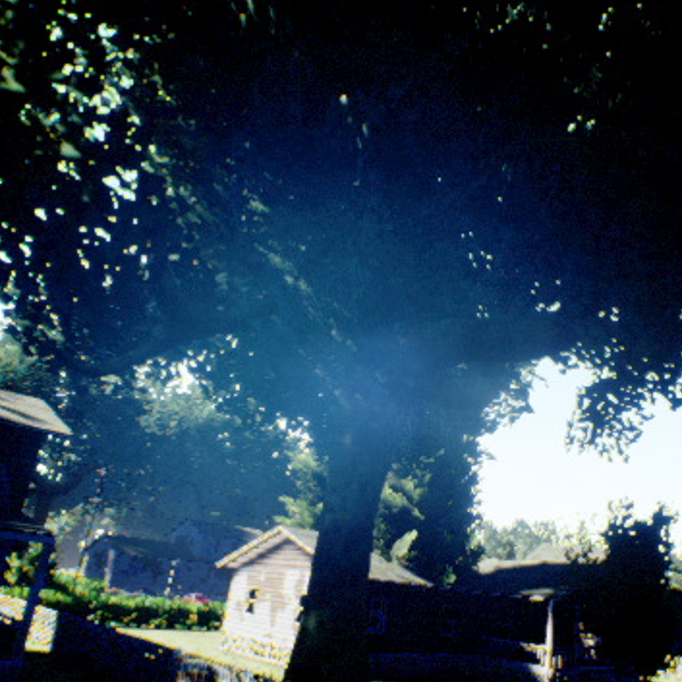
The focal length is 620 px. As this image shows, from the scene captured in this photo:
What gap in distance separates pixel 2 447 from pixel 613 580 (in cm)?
2114

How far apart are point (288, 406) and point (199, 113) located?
12255 mm

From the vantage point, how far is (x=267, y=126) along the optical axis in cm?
1411

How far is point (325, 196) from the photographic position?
1410 cm

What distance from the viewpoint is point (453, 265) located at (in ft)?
47.9

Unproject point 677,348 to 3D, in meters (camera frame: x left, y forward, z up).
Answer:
(-12.77, 21.70, -0.28)

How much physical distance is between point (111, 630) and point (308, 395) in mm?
11380

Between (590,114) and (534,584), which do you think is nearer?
(590,114)

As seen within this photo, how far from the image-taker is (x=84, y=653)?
82.8ft

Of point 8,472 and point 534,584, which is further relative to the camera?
point 534,584

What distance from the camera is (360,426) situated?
18845 mm

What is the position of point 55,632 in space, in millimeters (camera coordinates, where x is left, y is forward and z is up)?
(12353, 28713, -13074)

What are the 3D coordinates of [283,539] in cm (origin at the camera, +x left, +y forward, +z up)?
(290, 3340, -1085)

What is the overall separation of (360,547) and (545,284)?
9.43m

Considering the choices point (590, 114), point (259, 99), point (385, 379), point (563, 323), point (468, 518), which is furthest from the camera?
point (468, 518)

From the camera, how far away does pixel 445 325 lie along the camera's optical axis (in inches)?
777

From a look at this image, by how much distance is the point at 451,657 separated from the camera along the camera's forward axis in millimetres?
31323

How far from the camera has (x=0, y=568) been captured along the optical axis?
878 inches

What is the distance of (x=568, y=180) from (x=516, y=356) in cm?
568

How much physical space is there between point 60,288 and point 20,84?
4307mm

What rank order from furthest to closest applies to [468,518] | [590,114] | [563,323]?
[468,518] → [563,323] → [590,114]

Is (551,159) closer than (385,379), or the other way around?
(385,379)

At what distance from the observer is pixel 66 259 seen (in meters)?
14.1
